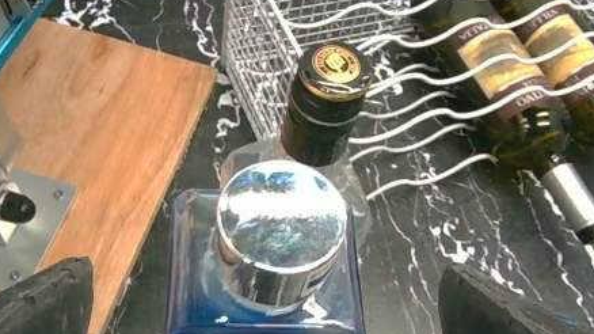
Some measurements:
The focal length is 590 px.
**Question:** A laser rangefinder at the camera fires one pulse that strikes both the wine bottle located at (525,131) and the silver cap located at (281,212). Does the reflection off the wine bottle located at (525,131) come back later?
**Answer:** yes

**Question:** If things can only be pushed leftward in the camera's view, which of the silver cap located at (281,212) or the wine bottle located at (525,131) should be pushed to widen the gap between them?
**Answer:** the silver cap

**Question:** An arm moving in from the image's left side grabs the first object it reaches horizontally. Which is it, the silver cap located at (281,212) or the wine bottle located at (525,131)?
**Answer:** the silver cap

